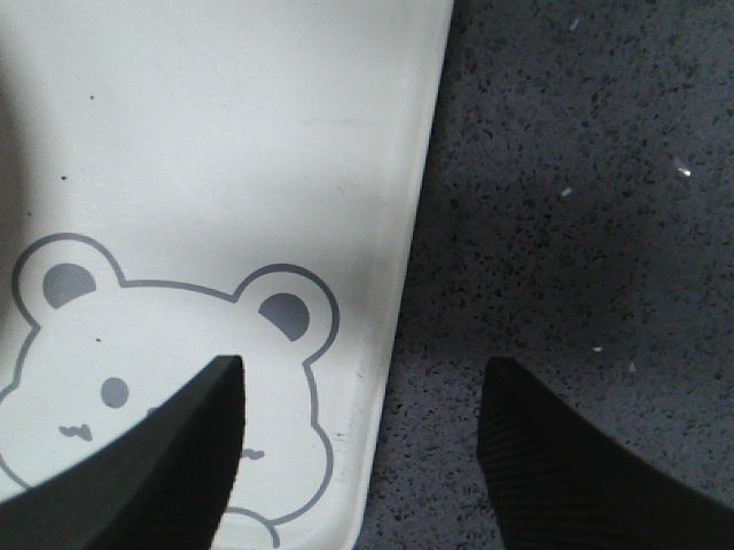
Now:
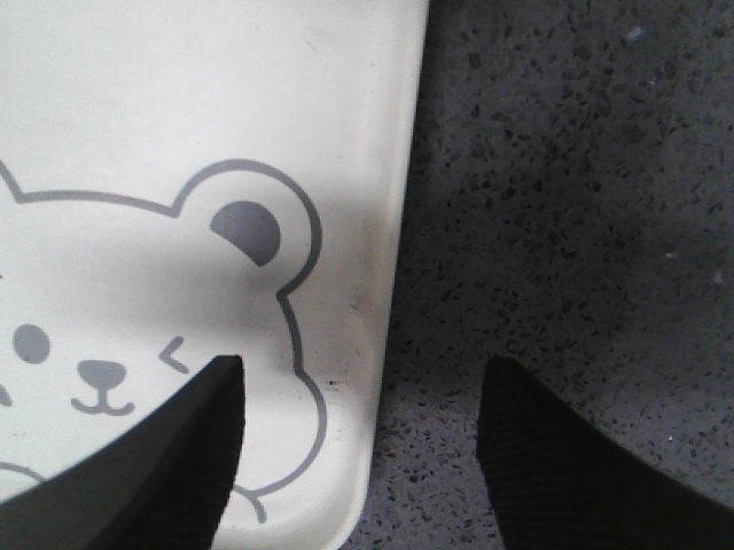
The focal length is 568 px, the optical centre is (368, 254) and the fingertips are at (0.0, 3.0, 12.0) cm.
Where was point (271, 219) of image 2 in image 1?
[303, 307]
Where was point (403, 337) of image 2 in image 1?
[395, 401]
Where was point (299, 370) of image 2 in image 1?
[315, 423]
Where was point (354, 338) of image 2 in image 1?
[358, 400]
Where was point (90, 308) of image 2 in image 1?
[163, 368]
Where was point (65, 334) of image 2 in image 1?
[142, 386]
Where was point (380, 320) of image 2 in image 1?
[379, 383]
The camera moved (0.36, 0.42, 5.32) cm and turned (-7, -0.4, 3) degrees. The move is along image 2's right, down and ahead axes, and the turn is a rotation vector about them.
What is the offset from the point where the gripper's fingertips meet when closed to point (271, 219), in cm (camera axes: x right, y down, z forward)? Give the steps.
Same point in image 1: (303, 307)
Lens distortion: small
With the camera's turn undone = (303, 307) rotated by (7, 0.4, -3) degrees = (308, 241)
Parallax in x = 308 - 271 = 37 px
Pixels from centre = 308 - 368 = -60 px
Depth = (focal length · move right - pixels from centre · move ahead) / parallax = (568 · 0.36 - (-60) · 5.32) / 37 = (204.48 - (-319.2)) / 37 = 523.68 / 37 = 14.2 cm
Right of the camera = (x - centre x) · depth / focal length = (271 - 368) · 14.2 / 568 = -2.4 cm
Down from the camera = (y - centre y) · depth / focal length = (219 - 254) · 14.2 / 568 = -0.9 cm
Offset = (right, down, depth) - fingertips = (-2.4, -0.9, 14.2) - (0.0, 3.0, 12.0) = (-2.4, -3.9, 2.2) cm
Would closing now pinch that exact spot? no
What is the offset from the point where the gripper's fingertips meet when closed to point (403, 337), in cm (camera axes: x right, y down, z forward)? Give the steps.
Same point in image 1: (395, 401)
Lens distortion: small
With the camera's turn undone = (395, 401) rotated by (7, 0.4, -3) degrees = (404, 327)
Parallax in y = 327 - 337 = -10 px
Pixels from centre = 327 - 254 = 73 px
Depth = (focal length · move down - pixels from centre · move ahead) / parallax = (568 · 0.42 - 73 · 5.32) / (-10) = (238.56 - 388.36) / (-10) = -149.8 / (-10) = 15.0 cm
Right of the camera = (x - centre x) · depth / focal length = (403 - 368) · 15.0 / 568 = 0.9 cm
Down from the camera = (y - centre y) · depth / focal length = (337 - 254) · 15.0 / 568 = 2.2 cm
Offset = (right, down, depth) - fingertips = (0.9, 2.2, 15.0) - (0.0, 3.0, 12.0) = (0.9, -0.8, 3.0) cm
Would closing now pinch that exact spot? no
